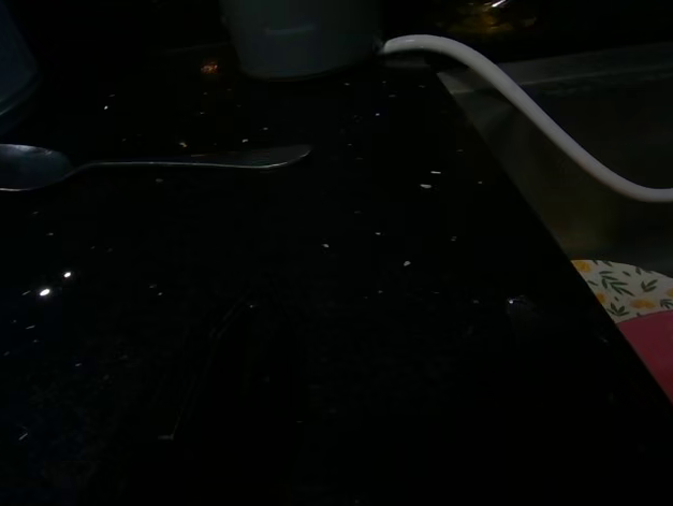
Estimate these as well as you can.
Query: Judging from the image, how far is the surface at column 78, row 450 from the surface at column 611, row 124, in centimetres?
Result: 39.0 centimetres
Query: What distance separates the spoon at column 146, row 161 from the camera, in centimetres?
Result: 23.0 centimetres
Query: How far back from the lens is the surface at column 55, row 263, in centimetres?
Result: 16.9 centimetres
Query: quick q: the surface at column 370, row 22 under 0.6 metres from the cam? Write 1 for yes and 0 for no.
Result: 1
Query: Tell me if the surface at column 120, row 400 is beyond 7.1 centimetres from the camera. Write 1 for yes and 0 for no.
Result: 1
